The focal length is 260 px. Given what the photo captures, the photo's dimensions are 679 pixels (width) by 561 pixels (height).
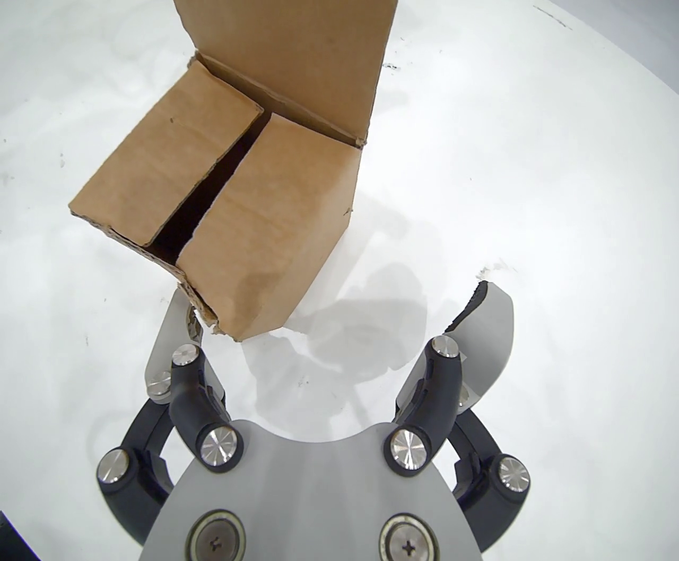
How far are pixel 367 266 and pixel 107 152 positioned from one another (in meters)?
0.212

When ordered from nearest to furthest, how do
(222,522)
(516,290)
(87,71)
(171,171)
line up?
(222,522) < (171,171) < (516,290) < (87,71)

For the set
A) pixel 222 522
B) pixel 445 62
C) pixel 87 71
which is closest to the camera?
pixel 222 522

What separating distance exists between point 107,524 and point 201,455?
7.72 inches

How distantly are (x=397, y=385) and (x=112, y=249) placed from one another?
21.2 cm

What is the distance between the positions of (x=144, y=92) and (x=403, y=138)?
0.202 m

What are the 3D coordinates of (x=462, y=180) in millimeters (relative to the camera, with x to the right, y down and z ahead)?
(95, -64, 164)

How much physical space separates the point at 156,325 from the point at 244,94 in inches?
5.86

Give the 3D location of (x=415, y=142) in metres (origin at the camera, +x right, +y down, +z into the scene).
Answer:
(0.065, -0.092, 0.169)

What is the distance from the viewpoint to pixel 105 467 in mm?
64

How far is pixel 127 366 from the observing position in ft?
0.544

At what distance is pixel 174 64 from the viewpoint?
19.2 centimetres

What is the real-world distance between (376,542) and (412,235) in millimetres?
148

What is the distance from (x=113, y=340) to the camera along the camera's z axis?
6.64 inches

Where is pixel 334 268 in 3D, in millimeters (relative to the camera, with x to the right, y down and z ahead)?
(7, -4, 163)

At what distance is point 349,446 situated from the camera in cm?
5.8

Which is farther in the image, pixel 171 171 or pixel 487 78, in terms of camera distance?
pixel 487 78

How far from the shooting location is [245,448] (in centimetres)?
5.8

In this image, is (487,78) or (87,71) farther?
(87,71)

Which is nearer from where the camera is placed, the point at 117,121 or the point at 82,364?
the point at 82,364

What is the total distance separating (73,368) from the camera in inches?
6.64

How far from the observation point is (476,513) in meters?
0.058

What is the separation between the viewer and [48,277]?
178 millimetres
